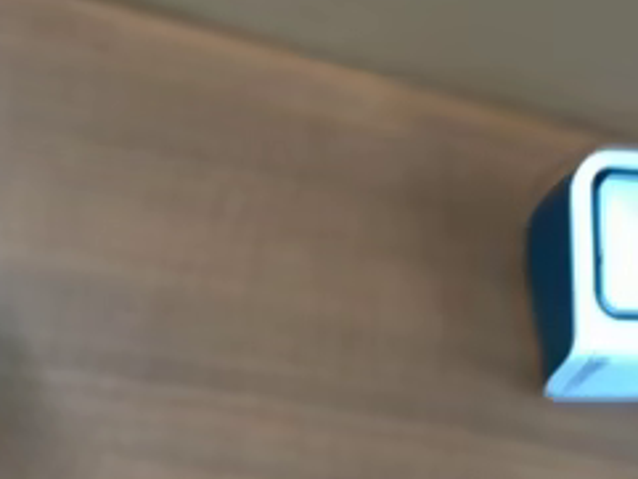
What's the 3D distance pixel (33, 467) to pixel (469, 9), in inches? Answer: 14.0
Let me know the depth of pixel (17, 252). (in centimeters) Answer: 45.7
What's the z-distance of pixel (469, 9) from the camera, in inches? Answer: 20.5
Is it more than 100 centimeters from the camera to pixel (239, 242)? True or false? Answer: False
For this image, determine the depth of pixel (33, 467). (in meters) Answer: 0.407
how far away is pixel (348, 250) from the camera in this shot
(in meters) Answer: 0.507
